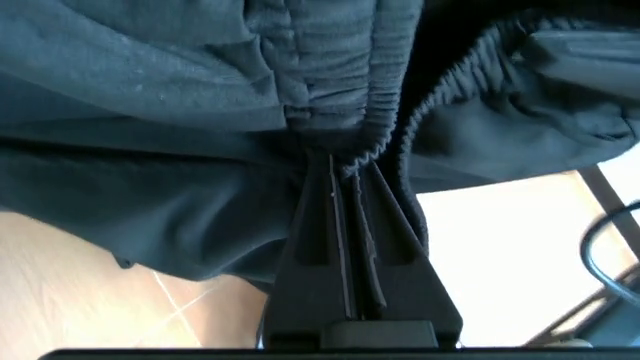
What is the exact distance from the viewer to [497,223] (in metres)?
1.358

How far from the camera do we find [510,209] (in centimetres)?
137.7

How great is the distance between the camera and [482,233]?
133.9cm

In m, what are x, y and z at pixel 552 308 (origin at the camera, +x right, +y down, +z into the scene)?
(0.970, 0.522, 1.327)

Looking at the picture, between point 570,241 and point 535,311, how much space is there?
0.346 m

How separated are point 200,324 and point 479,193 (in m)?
1.182

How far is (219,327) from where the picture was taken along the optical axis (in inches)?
43.41

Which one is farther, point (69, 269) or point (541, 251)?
point (541, 251)

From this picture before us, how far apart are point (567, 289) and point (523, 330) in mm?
275

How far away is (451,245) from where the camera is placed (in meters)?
1.309

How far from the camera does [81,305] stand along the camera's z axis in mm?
1055

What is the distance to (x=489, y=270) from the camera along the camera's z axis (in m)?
1.314

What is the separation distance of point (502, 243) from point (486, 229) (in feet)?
0.291

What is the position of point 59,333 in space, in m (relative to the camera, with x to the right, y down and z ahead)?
(-0.816, 0.484, 1.033)

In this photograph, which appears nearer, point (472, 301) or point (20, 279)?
point (20, 279)

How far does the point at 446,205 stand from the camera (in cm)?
133.7

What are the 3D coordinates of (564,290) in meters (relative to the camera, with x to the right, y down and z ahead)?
(1.038, 0.456, 1.351)

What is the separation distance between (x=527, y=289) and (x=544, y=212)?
0.339m

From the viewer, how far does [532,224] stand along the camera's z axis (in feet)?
4.525

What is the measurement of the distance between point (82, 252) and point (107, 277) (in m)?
0.118
